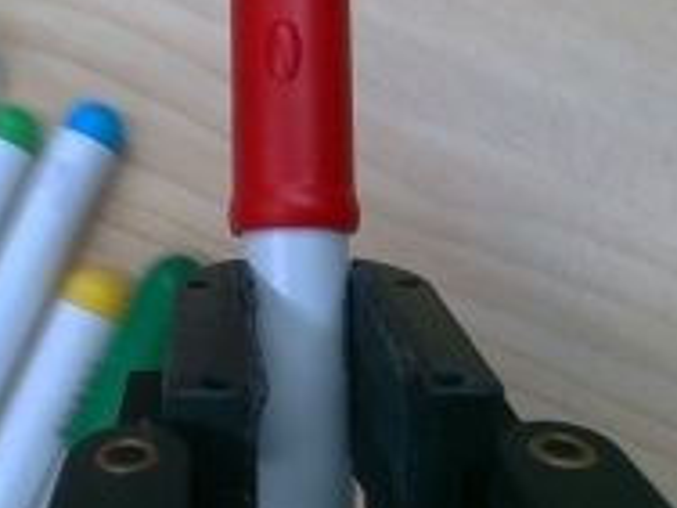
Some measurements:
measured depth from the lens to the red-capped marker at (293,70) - 10.0 centimetres
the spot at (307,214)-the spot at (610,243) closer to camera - the spot at (307,214)
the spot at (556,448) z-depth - 7.5 centimetres
